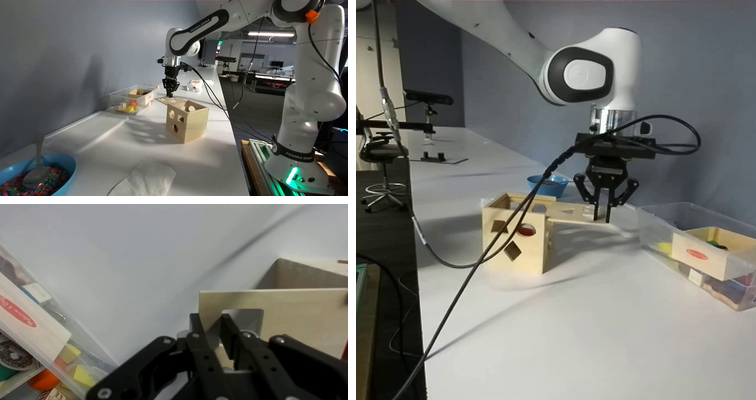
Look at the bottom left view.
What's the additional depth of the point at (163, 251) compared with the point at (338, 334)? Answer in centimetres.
10.3
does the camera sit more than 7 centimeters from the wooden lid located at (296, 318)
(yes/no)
Yes
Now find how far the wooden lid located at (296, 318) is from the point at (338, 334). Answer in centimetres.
4.3
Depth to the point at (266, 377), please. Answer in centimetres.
8.3
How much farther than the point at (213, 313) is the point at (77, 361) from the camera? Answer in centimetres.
15.6
